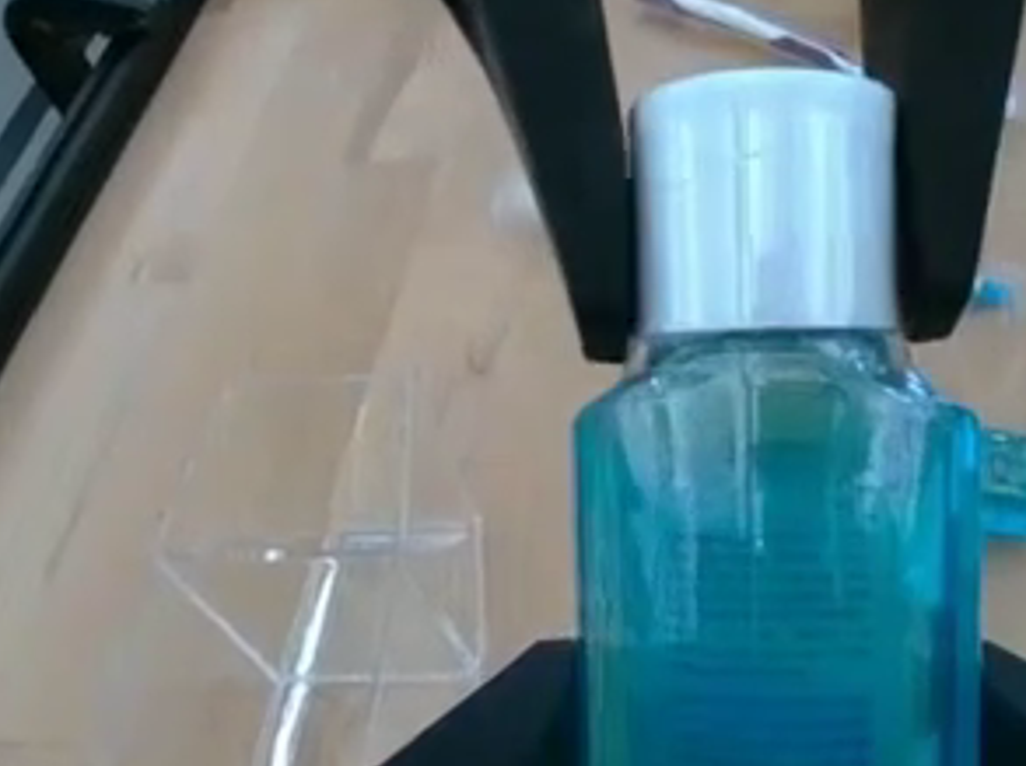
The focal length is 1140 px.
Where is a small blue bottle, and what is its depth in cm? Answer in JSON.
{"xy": [772, 452], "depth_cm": 9.0}
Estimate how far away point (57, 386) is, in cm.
43.7
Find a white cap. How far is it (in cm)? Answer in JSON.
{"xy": [765, 141], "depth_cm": 9.0}
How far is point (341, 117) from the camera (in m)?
0.503
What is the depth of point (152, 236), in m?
0.478
